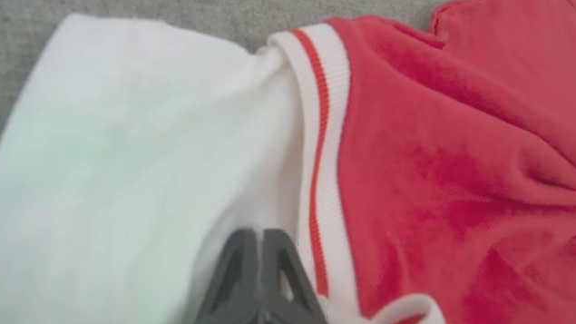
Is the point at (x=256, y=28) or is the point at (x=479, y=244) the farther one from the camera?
The point at (x=479, y=244)
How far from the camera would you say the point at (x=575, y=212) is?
20.3 cm
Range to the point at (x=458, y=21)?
20.5 cm
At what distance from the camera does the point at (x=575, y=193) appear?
20.0 cm
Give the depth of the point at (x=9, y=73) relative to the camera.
9.5 cm
